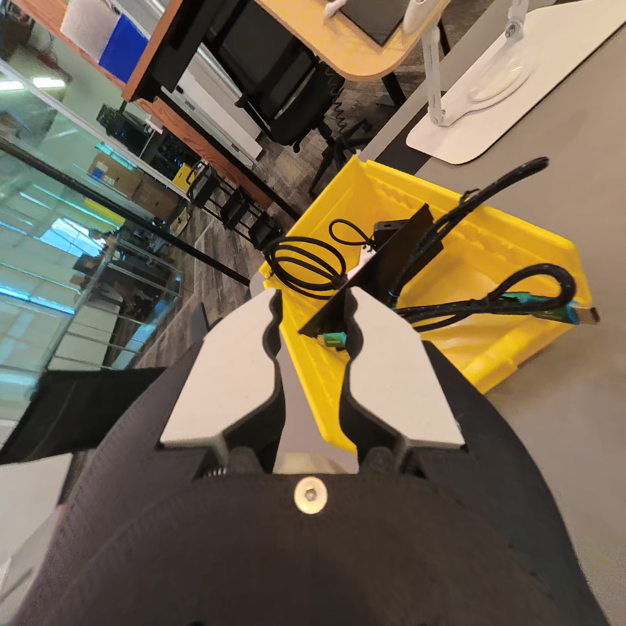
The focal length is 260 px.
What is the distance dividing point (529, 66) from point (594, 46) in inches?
2.33

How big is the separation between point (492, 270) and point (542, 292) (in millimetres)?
52

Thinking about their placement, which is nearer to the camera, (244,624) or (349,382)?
(244,624)

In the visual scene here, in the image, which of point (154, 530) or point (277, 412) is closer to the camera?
point (154, 530)

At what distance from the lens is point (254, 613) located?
0.121 ft

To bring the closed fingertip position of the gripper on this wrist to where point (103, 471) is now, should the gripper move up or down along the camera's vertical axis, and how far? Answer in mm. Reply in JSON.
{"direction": "down", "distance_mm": 44}

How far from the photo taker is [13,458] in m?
0.785

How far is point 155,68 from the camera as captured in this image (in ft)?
3.693

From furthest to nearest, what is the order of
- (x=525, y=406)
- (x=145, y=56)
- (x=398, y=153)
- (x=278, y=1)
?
(x=145, y=56), (x=398, y=153), (x=278, y=1), (x=525, y=406)

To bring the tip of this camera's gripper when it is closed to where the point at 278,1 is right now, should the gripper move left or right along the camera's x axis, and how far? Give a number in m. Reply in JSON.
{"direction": "left", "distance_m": 0.037}

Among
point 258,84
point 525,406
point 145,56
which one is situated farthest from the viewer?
point 258,84

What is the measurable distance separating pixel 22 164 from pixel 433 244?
6.108 metres

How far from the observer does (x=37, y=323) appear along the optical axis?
423.7 centimetres

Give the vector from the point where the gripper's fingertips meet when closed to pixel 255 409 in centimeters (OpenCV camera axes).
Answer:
(-1.5, 3.6, -7.4)

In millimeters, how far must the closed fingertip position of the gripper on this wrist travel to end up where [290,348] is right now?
152

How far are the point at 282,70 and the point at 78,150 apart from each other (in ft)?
14.497

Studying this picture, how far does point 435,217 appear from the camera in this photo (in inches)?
10.70

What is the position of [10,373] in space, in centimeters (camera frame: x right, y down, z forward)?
(-431.8, 86.0, 375.5)

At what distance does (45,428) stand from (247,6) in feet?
7.228

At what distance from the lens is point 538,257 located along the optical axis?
18.3cm

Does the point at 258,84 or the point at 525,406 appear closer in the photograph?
the point at 525,406

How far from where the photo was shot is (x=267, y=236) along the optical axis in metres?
2.221

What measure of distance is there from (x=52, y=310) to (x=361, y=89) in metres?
5.571

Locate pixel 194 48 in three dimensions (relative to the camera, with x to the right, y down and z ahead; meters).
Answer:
(-0.513, -1.144, 1.137)

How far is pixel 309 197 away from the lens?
2201 mm

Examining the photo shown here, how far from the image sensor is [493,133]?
33.9cm

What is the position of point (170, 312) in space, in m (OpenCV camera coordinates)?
(-1.954, -0.002, 3.599)
